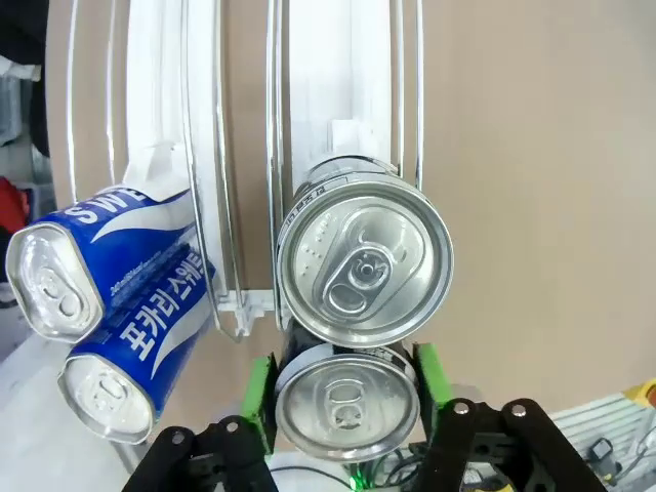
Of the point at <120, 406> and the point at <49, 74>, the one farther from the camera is the point at <49, 74>.
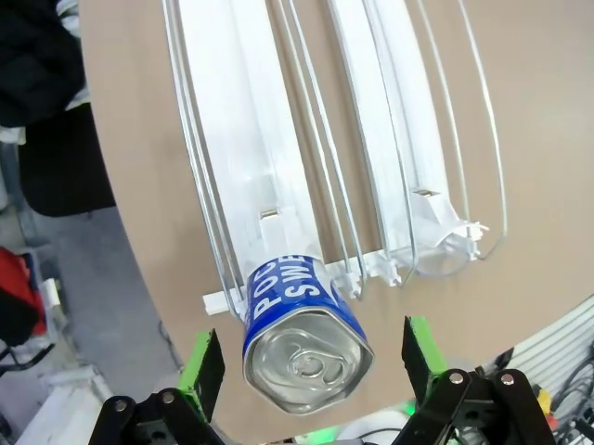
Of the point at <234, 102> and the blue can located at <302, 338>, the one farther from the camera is the point at <234, 102>.
